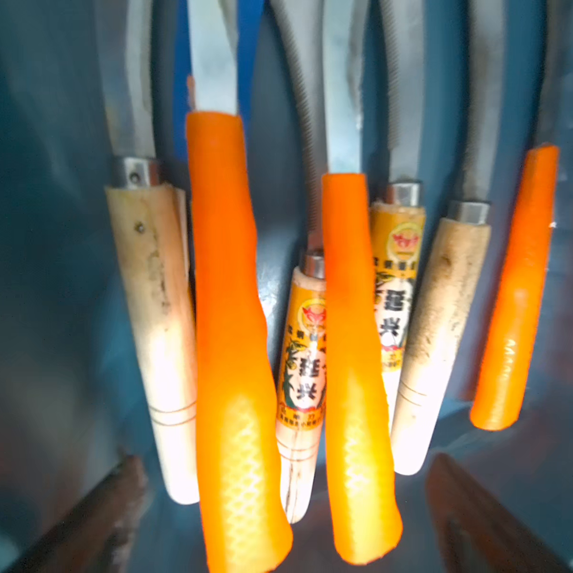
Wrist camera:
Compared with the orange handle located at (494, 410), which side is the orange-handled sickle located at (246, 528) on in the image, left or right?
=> left
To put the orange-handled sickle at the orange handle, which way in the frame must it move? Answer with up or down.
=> up
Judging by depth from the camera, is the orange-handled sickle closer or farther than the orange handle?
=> closer
